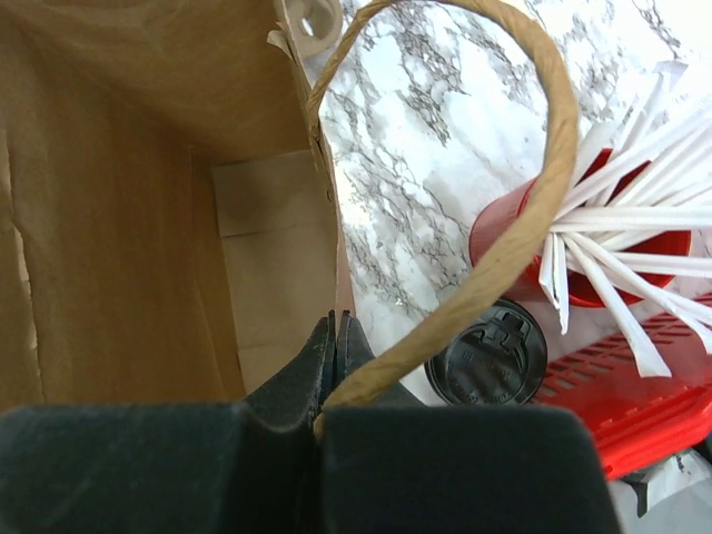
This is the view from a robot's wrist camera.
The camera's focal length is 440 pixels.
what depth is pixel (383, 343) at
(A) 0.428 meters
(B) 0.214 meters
A
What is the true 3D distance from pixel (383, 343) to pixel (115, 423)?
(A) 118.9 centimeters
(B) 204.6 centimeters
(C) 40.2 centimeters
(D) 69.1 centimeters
C
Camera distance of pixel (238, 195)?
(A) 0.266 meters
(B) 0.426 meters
B
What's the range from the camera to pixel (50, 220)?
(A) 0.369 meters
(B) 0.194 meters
B
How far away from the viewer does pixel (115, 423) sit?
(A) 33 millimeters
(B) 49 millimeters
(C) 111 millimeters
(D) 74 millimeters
A
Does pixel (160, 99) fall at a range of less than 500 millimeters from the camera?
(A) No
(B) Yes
B
